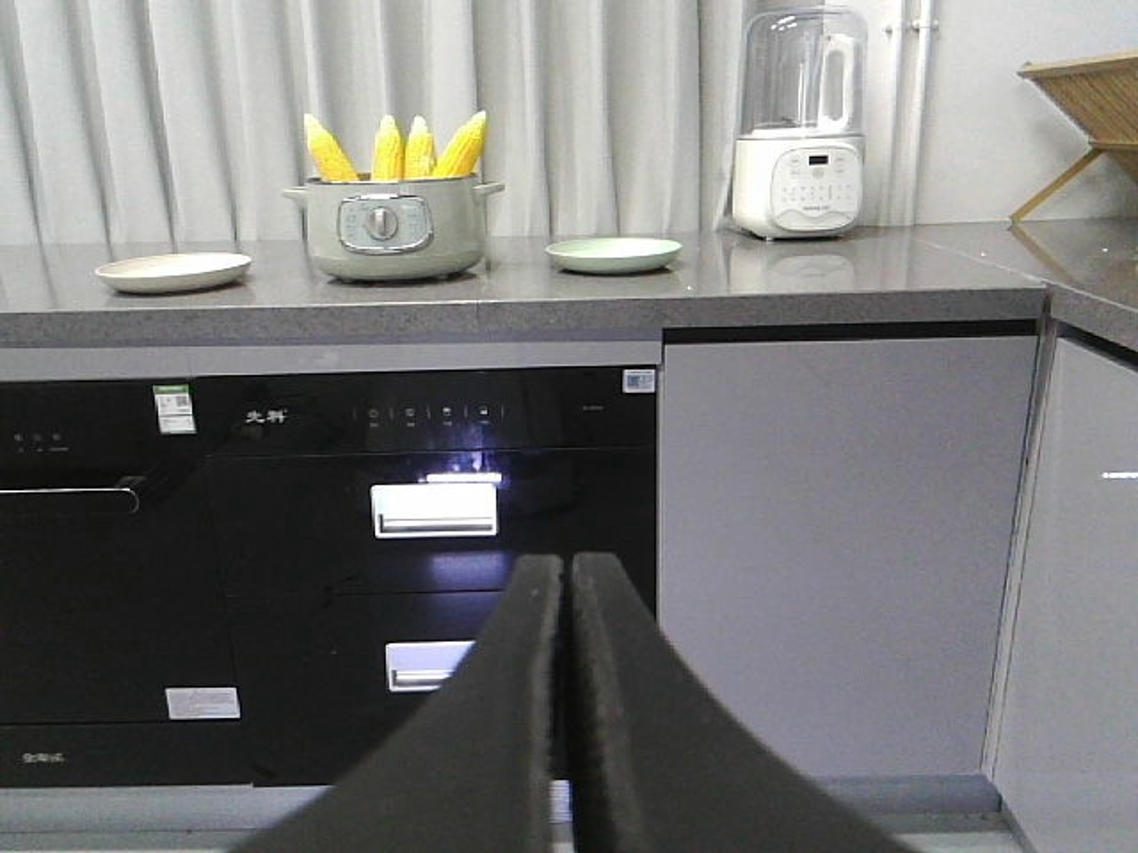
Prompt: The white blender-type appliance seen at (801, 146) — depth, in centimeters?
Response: Approximately 141.9 centimeters.

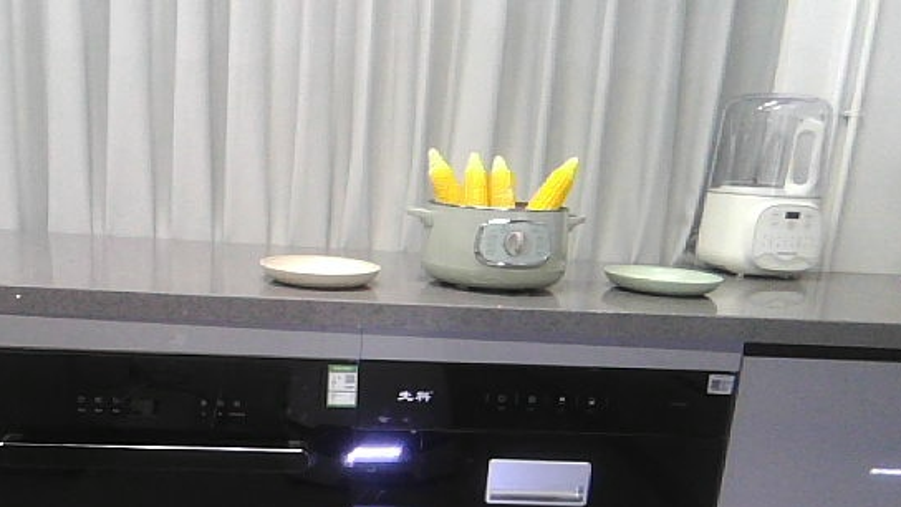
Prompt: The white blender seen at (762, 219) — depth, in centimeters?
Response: Approximately 162.2 centimeters.

